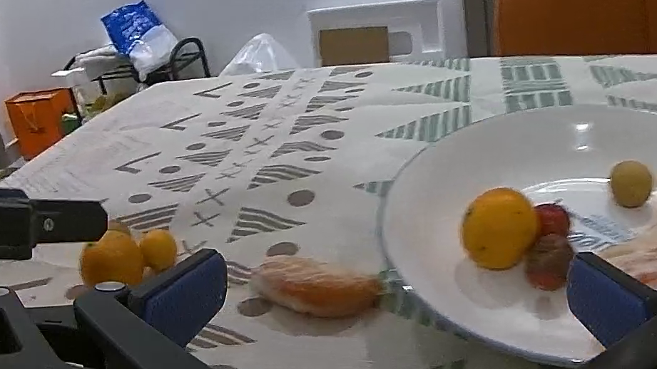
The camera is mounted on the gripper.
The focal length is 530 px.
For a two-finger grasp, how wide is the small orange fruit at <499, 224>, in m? Approximately 0.03 m.
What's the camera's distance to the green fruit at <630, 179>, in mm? Approximately 271 mm.
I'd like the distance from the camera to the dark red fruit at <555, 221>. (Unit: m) Approximately 0.25 m.
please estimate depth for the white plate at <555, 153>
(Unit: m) Approximately 0.31 m.
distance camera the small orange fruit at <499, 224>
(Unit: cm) Approximately 24 cm.
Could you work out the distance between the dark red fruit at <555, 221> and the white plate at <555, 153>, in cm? Approximately 7 cm.
